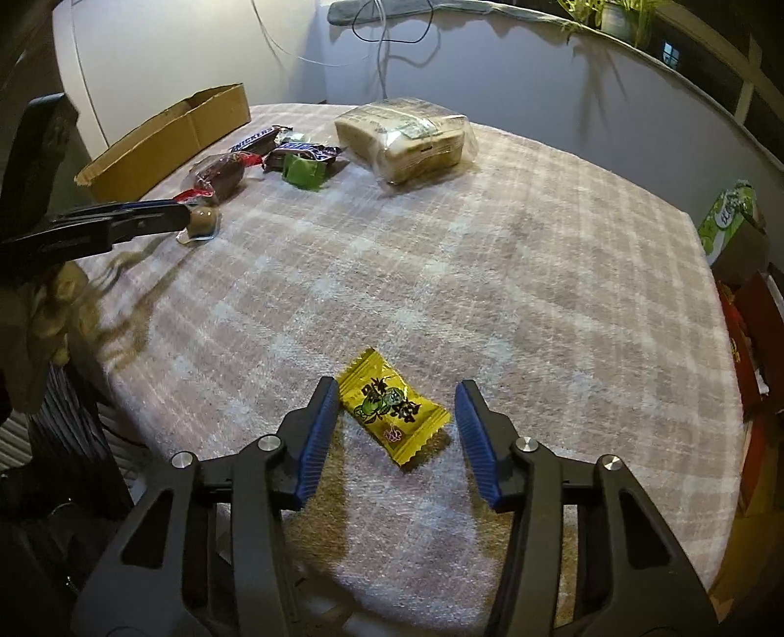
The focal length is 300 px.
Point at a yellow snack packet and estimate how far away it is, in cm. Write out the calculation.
Pixel: (401, 419)
Edge pixels: (364, 427), (407, 384)
Apparent size = sqrt((407 - 364)^2 + (427 - 384)^2) = 61 px
True size: about 2.4 cm
Depth = focal length * true size / apparent size = 300 * 2.4 / 61 = 11.8 cm
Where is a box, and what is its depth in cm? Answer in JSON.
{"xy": [170, 138], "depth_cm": 24.0}
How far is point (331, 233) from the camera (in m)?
0.186
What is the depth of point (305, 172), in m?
0.215
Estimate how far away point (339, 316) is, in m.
0.149
